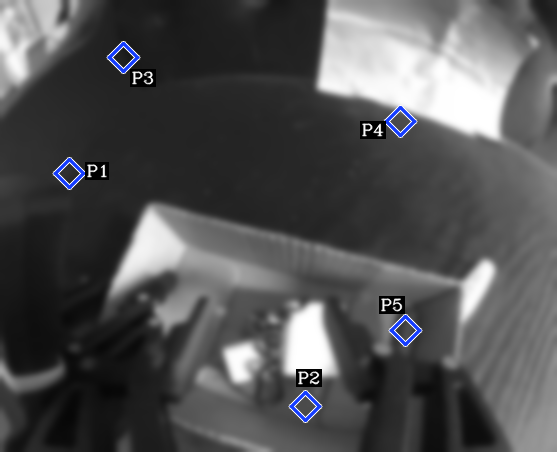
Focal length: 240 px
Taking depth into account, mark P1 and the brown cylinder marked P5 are 48.4 cm apart.
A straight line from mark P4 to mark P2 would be 32.1 cm long.
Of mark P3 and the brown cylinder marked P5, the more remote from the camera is mark P3.
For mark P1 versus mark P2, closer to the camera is mark P2.
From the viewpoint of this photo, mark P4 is 26.2 cm away.
